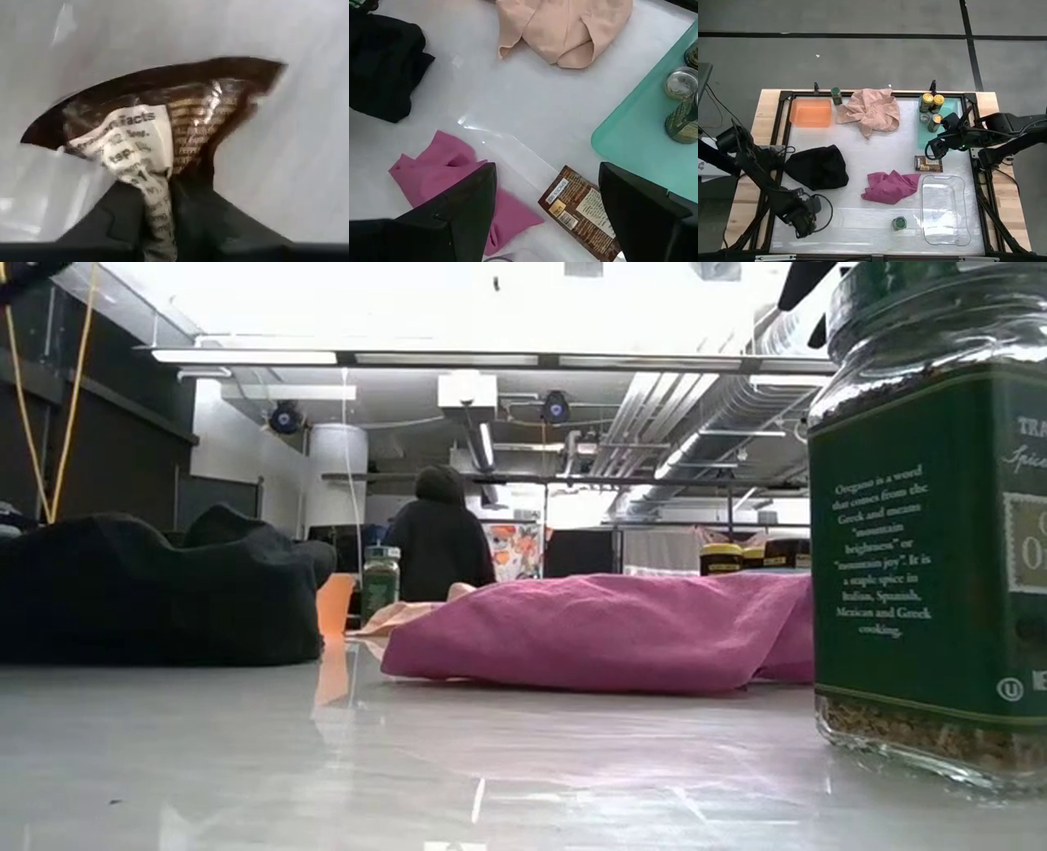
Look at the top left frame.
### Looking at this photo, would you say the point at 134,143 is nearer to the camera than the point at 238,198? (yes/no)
Yes

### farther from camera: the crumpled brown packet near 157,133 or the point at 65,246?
The crumpled brown packet near 157,133

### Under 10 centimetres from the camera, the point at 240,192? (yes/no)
No

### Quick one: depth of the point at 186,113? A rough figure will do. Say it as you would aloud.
Ten centimetres

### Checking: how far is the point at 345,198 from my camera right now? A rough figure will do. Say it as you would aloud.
Sixteen centimetres

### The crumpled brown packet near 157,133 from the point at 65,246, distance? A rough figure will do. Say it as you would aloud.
Six centimetres

